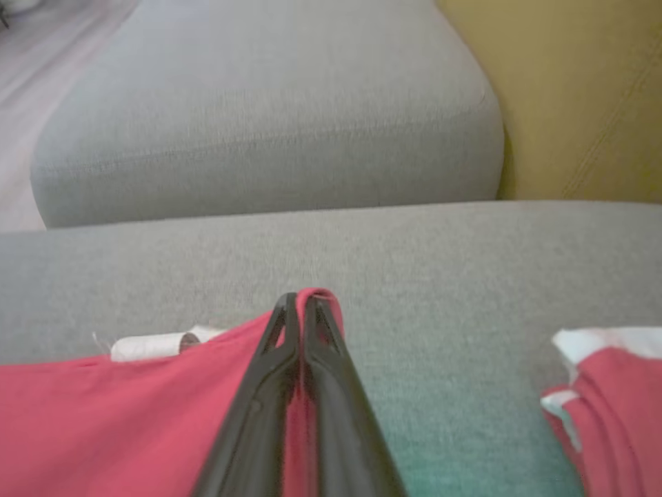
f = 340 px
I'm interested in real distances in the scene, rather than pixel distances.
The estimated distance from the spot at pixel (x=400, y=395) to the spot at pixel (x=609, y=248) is 0.150 meters.
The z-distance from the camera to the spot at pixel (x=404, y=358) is 0.144 meters.
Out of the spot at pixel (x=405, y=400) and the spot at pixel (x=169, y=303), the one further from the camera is the spot at pixel (x=169, y=303).
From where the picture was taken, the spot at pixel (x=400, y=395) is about 0.133 meters away.
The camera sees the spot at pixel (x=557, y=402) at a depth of 0.106 meters.
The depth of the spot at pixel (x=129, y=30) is 0.502 meters.
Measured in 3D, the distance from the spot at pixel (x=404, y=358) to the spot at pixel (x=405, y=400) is 0.018 meters.
